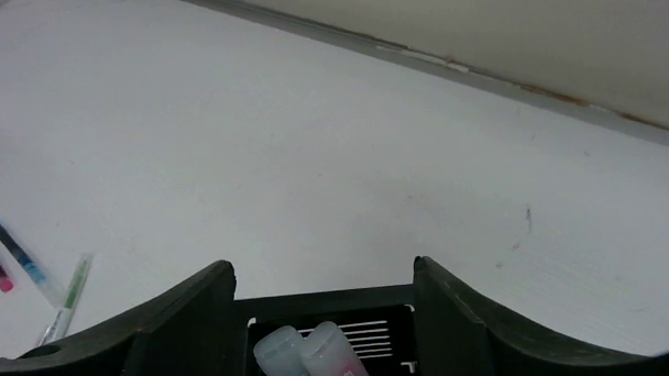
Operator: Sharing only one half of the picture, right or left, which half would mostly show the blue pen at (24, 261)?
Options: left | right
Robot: left
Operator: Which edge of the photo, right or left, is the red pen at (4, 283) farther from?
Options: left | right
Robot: right
